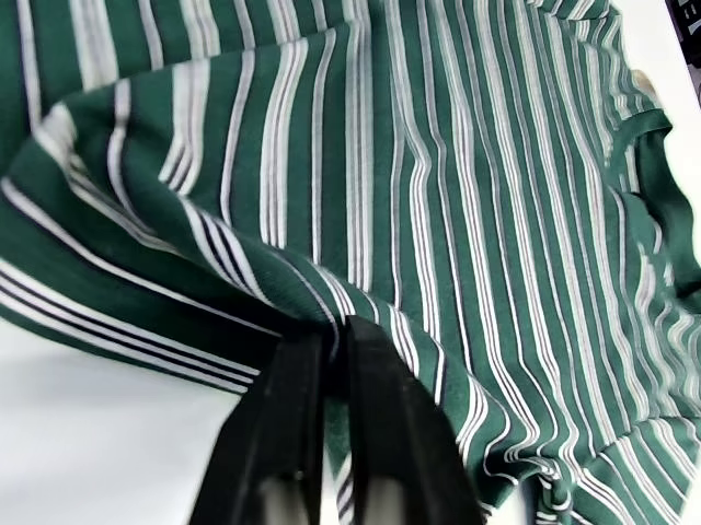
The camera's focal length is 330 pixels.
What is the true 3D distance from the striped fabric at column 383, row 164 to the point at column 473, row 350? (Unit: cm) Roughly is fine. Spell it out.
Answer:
Ten centimetres.
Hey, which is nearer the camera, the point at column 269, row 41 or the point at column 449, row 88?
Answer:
The point at column 269, row 41.
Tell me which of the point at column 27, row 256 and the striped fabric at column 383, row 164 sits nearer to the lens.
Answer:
The point at column 27, row 256.
